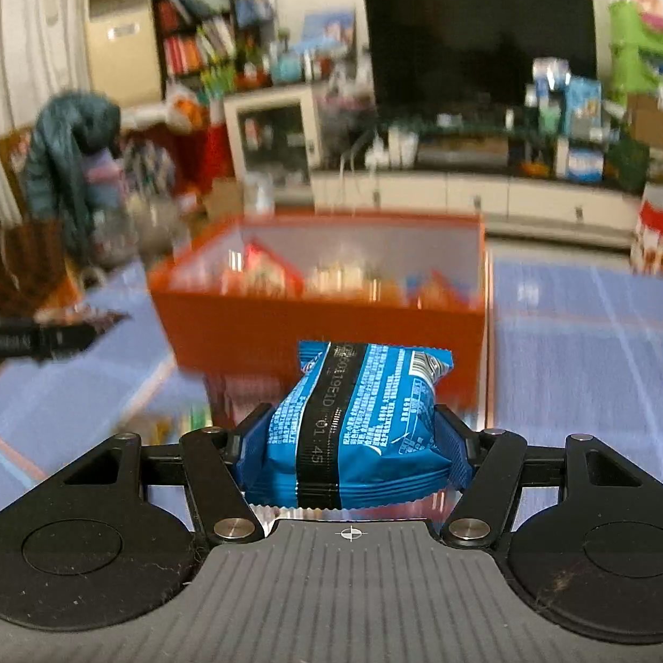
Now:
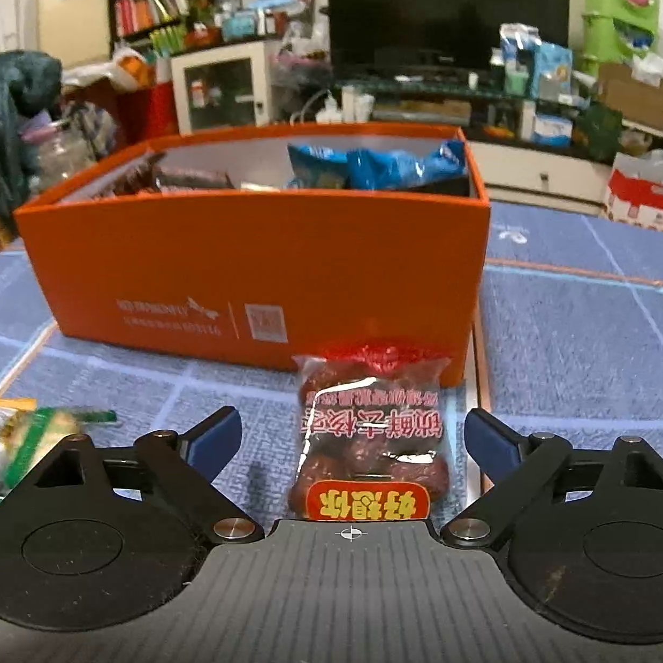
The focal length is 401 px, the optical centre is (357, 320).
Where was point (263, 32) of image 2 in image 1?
[309, 76]
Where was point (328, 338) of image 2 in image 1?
hidden
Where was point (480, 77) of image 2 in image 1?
[516, 115]
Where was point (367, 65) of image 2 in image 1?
[410, 104]
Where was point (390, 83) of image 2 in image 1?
[432, 126]
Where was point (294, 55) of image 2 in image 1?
[341, 98]
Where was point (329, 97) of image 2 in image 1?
[376, 139]
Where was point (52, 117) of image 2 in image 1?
[113, 156]
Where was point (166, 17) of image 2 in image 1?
[215, 58]
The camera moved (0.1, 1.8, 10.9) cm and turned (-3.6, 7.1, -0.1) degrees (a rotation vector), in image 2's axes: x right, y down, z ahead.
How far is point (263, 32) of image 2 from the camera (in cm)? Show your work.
Same point in image 1: (309, 76)
Lens distortion: too large to triangulate
Depth ≈ 129.0 cm
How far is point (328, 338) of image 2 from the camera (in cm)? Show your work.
Same point in image 1: hidden, so can't triangulate
Depth ≈ 19.7 cm
